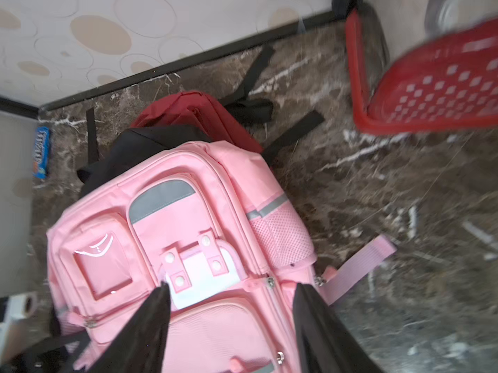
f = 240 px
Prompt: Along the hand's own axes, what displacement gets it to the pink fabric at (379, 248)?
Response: 20.3 centimetres right; 15.7 centimetres down; 18.3 centimetres forward.

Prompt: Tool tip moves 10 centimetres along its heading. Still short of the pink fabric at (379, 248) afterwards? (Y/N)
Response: Y.

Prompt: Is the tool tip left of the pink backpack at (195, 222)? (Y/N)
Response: N.

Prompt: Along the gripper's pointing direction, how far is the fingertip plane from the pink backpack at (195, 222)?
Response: 17.6 centimetres.

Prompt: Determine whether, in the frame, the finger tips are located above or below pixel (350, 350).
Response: Above.

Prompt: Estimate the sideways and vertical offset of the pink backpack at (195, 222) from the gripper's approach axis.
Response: 4.9 centimetres left; 11.0 centimetres down.

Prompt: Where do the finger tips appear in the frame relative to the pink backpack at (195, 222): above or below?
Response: Below.

